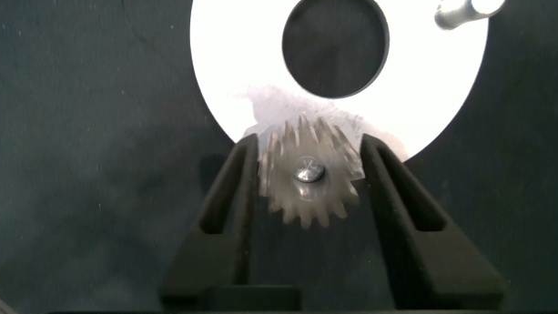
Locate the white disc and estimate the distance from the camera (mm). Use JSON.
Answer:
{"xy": [241, 55], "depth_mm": 140}

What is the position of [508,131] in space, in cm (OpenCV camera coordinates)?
(11.9, -1.3, 15.1)

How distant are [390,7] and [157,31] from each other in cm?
11.2

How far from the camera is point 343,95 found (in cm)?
14.8

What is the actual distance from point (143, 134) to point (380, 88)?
0.416 ft

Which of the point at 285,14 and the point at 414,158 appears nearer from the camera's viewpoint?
the point at 285,14

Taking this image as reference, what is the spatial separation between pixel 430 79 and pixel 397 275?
0.10m

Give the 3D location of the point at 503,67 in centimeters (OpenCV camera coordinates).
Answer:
(11.0, -4.4, 14.3)

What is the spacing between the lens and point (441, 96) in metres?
0.14

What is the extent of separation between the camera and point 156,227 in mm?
179

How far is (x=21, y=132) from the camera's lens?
16.6 cm

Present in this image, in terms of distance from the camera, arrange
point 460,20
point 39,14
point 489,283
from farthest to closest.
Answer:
point 39,14, point 460,20, point 489,283

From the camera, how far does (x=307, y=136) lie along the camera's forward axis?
11.3cm

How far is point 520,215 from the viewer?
0.16 m

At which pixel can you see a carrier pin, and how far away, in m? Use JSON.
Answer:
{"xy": [309, 170], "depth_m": 0.120}

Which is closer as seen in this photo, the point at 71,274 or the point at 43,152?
the point at 43,152

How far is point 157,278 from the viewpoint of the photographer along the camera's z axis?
0.621 ft

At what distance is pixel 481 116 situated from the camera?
150 millimetres
